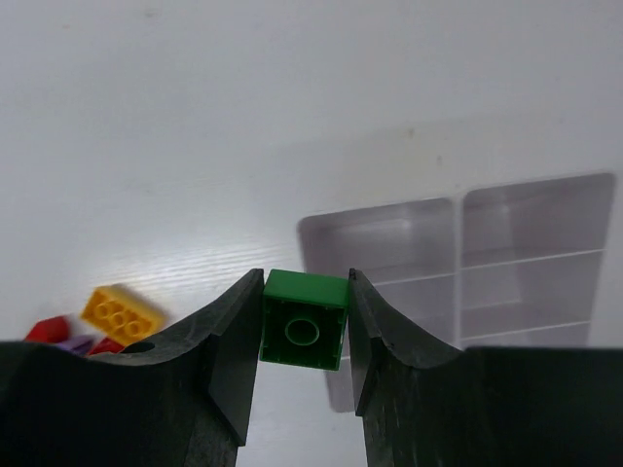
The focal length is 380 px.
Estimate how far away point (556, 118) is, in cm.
36.0
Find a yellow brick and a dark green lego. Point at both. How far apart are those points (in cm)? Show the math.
Yellow brick: at (118, 313), depth ≈ 33.2 cm
Dark green lego: at (306, 305), depth ≈ 14.6 cm
Difference across the image ≈ 17.7 cm
Depth difference = 33.2 − 14.6 = 18.6 cm
Total distance = √(difference across the image² + depth difference²) = √(17.7² + 18.6²) = 25.7 cm
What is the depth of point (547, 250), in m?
0.273
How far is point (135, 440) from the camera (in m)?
0.054
